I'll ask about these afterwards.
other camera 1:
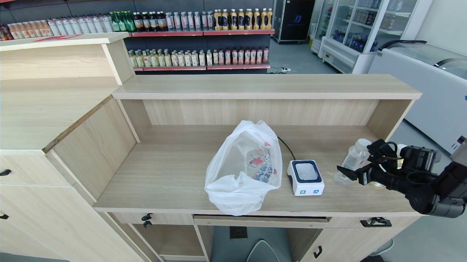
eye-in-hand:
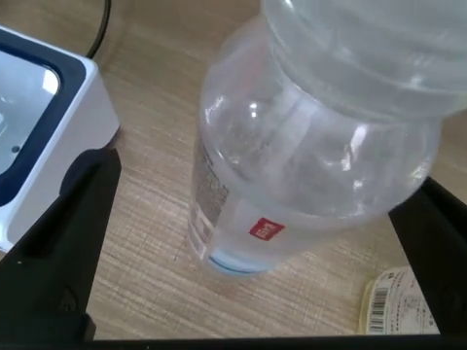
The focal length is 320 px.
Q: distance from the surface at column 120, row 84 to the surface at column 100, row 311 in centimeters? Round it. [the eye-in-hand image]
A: Roughly 17 cm
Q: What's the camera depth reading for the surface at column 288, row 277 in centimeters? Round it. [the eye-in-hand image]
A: Roughly 21 cm
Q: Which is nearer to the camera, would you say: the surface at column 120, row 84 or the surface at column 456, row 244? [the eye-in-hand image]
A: The surface at column 456, row 244
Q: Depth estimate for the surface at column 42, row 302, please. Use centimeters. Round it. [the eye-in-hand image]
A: Roughly 6 cm
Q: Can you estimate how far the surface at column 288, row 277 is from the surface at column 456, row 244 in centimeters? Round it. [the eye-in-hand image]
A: Roughly 14 cm
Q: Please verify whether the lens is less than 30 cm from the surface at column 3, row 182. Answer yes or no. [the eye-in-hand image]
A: Yes
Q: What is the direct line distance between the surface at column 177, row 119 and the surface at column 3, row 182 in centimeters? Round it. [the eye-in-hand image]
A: Roughly 12 cm
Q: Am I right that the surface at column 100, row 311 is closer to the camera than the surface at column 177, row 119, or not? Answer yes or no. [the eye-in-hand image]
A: Yes
